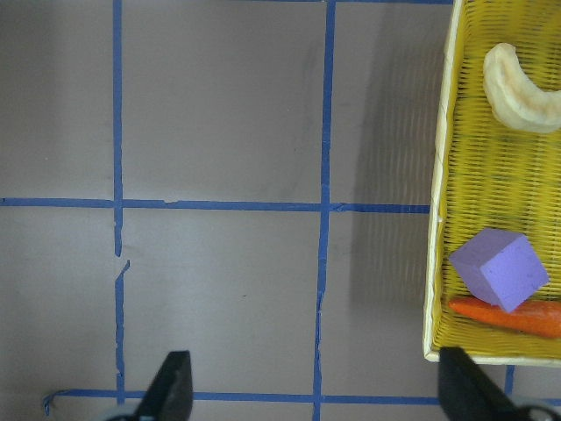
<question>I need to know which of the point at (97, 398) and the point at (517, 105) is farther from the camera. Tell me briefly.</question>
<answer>The point at (97, 398) is deeper.</answer>
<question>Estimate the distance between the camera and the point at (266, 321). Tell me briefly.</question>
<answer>Depth: 49.6 centimetres.</answer>
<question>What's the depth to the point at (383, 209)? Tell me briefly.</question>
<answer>Estimated at 48.1 centimetres.</answer>
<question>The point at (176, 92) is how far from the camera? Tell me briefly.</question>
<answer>About 46.7 centimetres from the camera.</answer>
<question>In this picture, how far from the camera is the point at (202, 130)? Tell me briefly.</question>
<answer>Estimated at 47.2 centimetres.</answer>
